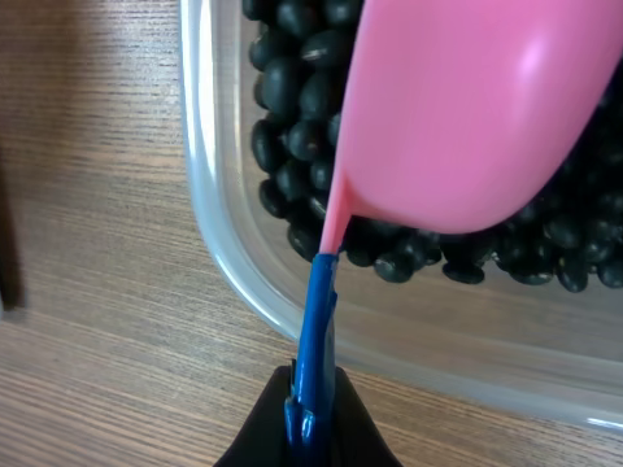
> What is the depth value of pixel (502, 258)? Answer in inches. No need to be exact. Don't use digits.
Four inches.
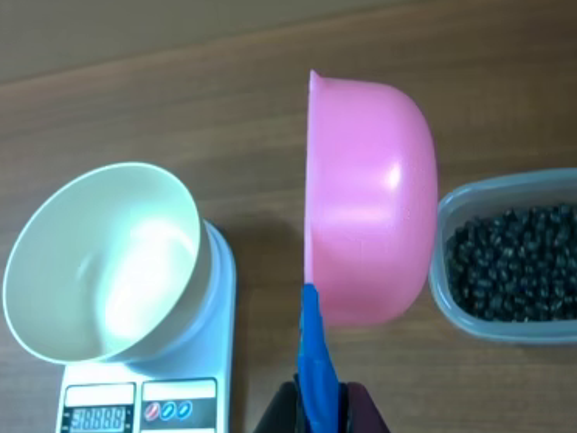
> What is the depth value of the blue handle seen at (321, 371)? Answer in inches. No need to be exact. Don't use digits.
Three inches.
